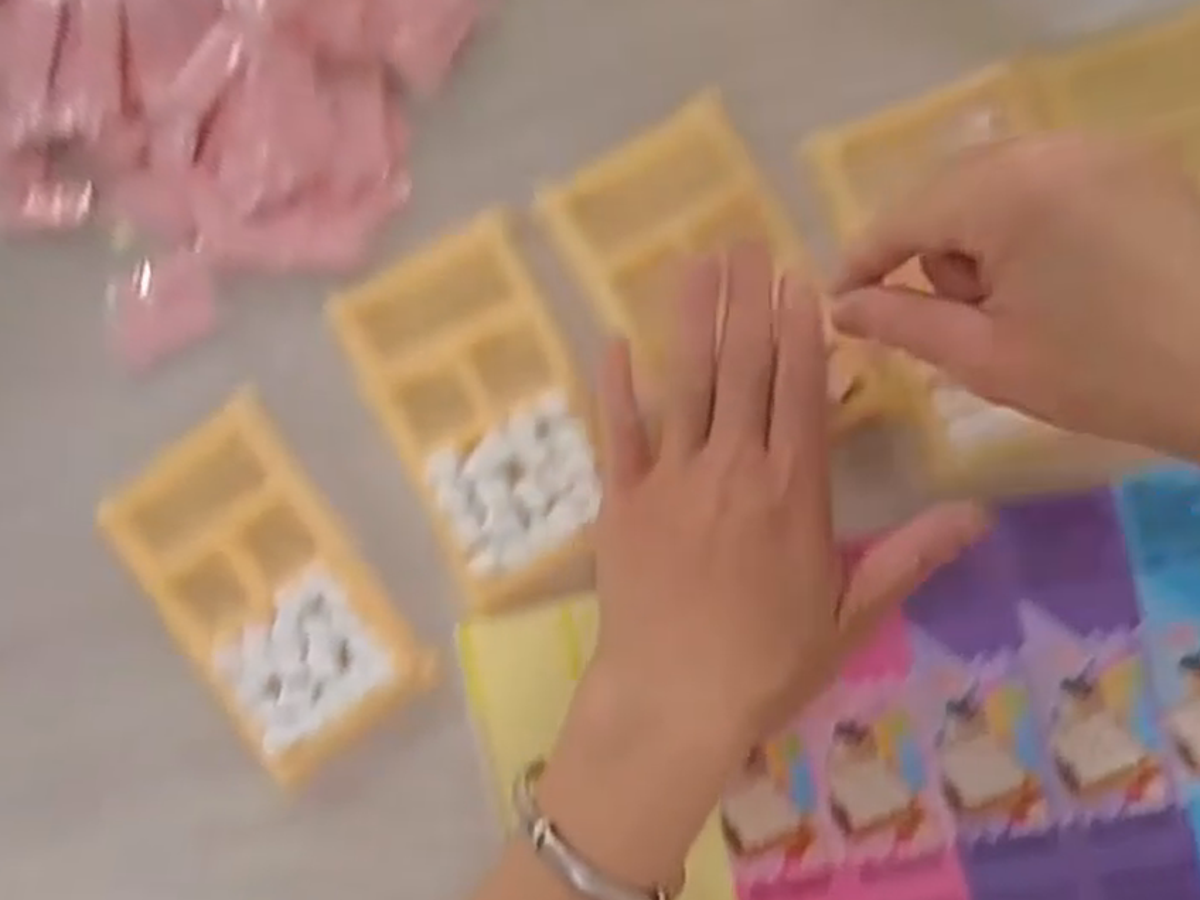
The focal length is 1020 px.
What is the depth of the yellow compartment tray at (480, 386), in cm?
38.6
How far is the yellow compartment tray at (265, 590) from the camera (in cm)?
38.7
